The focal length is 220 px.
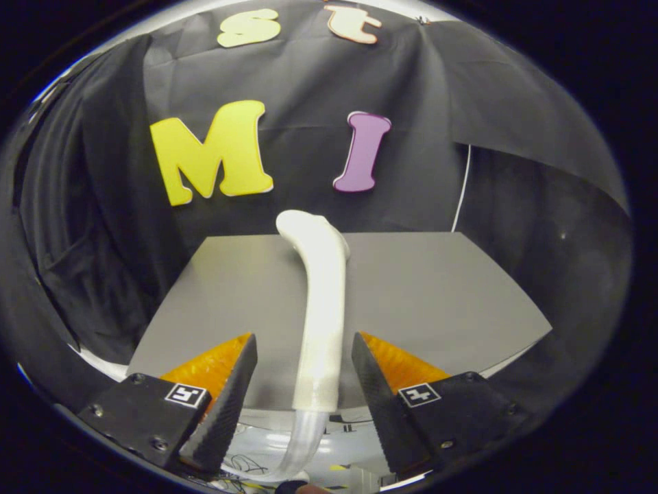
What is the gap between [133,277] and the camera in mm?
192

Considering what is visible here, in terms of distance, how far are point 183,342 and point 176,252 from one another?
16.0 cm

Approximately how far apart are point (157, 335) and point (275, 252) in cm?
22.1

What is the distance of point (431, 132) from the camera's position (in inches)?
23.21

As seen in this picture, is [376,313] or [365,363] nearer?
[365,363]

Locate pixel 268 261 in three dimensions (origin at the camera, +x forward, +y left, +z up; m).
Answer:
(0.318, 0.088, -0.024)

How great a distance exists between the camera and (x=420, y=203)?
73.5 cm

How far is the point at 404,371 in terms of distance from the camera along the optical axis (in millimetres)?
93

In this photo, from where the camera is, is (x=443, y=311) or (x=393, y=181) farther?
(x=393, y=181)

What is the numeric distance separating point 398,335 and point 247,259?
0.240m

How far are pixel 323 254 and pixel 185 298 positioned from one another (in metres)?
0.183

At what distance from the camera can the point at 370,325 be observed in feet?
0.723

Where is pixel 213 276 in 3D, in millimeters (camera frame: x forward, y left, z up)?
(276, 157, -46)

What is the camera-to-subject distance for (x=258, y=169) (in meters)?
0.570

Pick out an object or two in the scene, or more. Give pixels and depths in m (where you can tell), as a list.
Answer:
- square black-and-white marker tag (186, 395): 0.055 m
- steamer handle (321, 309): 0.186 m
- hose (302, 446)
- dark boxy mount (144, 418)

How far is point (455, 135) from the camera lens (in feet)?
1.825

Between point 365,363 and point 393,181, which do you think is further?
point 393,181

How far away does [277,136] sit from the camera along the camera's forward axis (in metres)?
0.530
